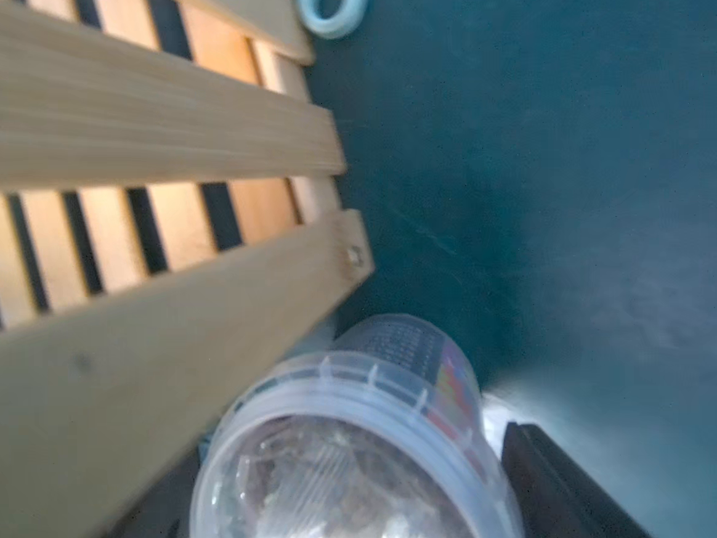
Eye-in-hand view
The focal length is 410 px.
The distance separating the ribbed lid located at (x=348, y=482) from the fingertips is 1.4 cm.
